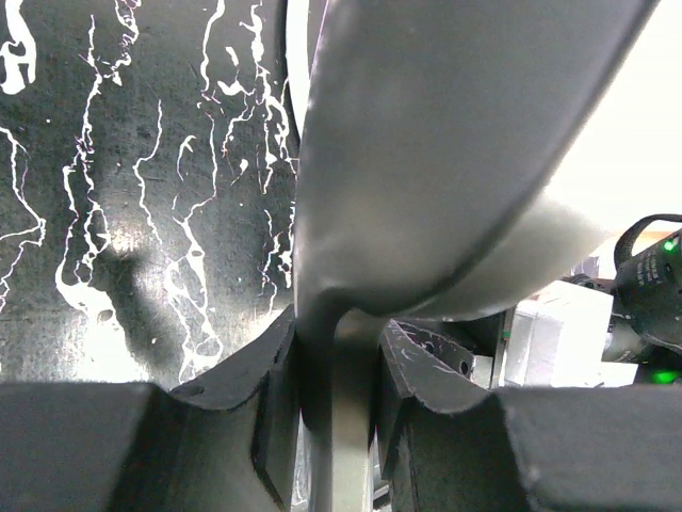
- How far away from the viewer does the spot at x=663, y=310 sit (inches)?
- around 8.6 in
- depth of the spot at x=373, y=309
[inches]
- around 3.2 in
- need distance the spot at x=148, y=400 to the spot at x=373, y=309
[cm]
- around 5.2 cm
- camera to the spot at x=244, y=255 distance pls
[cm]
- around 27.9 cm
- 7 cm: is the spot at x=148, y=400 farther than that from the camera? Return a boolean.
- false
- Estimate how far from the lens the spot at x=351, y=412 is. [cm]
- around 10.0 cm
